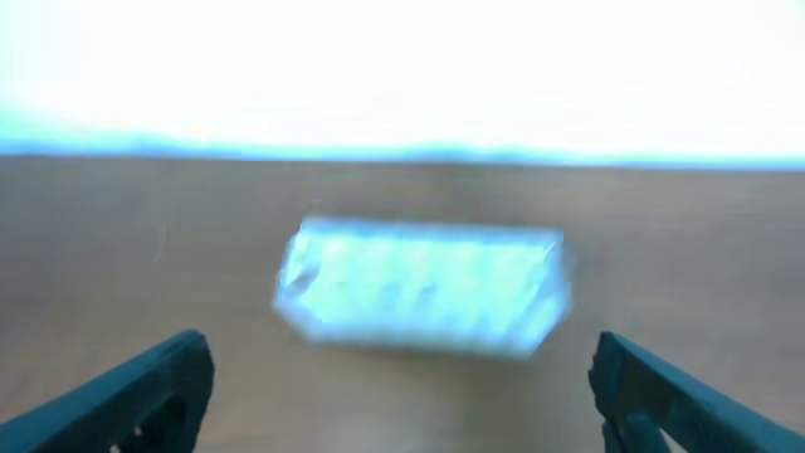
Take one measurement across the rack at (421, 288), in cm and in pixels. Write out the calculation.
Actual size ≈ 11.0 cm
Endpoints: (419, 345), (425, 224)
Apparent size = √((425 − 419)² + (345 − 224)²) = 121 px
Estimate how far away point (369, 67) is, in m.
0.345
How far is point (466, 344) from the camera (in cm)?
32.4
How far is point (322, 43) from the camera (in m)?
0.329
